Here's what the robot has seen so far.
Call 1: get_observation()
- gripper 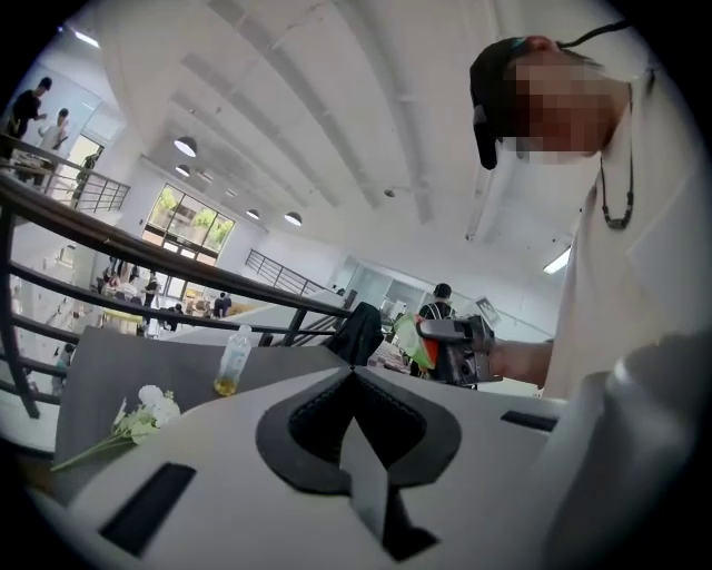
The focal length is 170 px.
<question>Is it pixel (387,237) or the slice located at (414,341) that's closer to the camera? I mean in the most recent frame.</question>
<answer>slice located at (414,341)</answer>
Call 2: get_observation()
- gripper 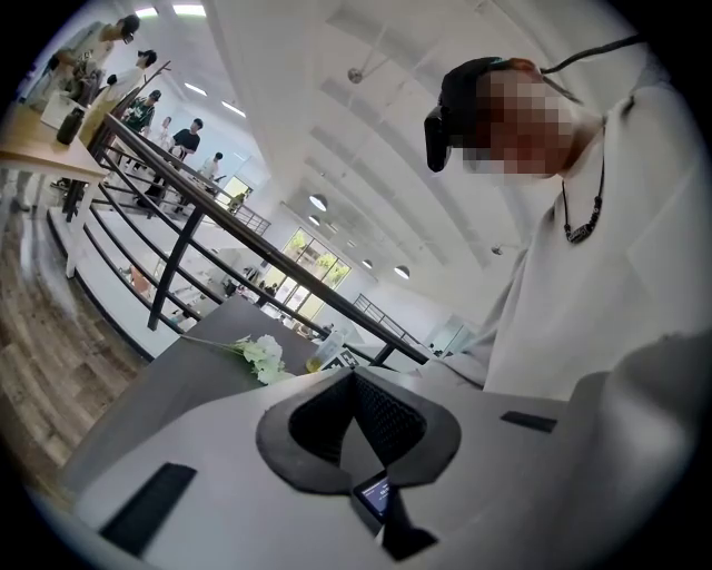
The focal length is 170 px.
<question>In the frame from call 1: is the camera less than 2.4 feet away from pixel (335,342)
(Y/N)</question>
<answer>N.</answer>
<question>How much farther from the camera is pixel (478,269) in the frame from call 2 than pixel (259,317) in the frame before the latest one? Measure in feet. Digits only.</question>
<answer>6.0</answer>
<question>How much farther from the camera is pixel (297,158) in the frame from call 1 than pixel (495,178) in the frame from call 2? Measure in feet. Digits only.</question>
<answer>5.9</answer>
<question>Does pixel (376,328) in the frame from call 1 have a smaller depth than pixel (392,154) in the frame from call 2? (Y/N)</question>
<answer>Y.</answer>
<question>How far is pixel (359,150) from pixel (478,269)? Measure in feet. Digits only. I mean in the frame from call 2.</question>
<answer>14.7</answer>
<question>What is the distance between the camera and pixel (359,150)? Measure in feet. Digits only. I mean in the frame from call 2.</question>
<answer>10.9</answer>
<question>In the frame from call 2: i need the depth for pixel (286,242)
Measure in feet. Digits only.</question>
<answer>22.2</answer>
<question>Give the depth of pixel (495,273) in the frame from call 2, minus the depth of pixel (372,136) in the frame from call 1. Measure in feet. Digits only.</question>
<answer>4.5</answer>
